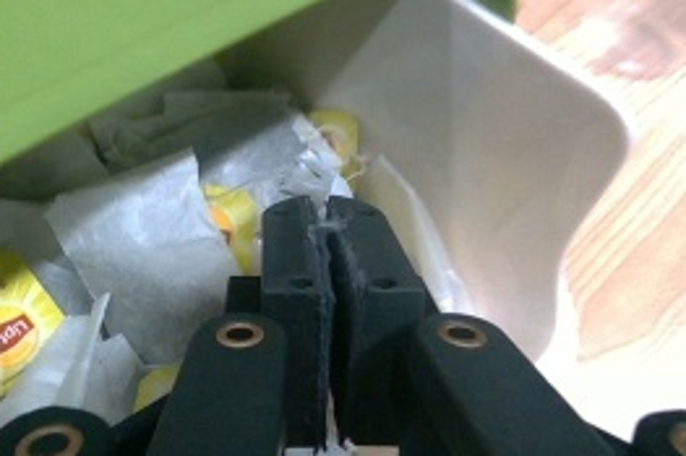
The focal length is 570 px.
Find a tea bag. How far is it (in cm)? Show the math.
Location: (144, 246)
Opposite edges: (92, 289), (220, 237)
Size in pixels = sqrt((220 - 92)^2 + (289 - 237)^2) = 138 px
True size ≈ 3.4 cm
Distance from the camera = focal length * true size / size in pixels = 570 * 3.4 / 138 = 14.0 cm
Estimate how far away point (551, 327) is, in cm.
14.2
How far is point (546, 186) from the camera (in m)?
0.123
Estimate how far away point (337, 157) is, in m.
0.167
